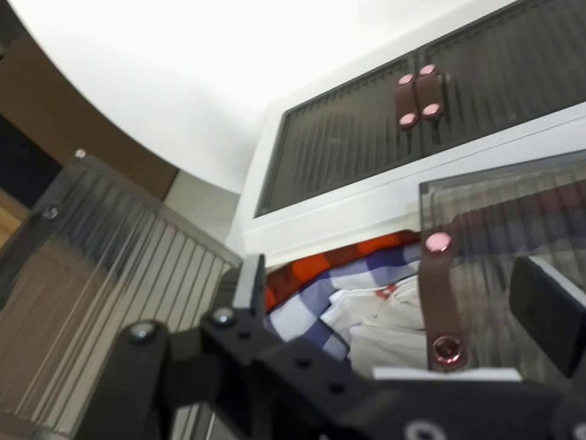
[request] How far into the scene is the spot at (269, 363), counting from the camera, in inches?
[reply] 3.6 in
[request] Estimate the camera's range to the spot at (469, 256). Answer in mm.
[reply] 390 mm
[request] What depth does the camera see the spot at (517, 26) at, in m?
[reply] 0.462 m
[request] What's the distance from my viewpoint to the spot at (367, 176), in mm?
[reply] 441 mm
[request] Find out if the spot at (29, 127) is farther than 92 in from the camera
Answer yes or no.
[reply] no
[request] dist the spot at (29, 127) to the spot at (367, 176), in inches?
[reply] 41.1 in
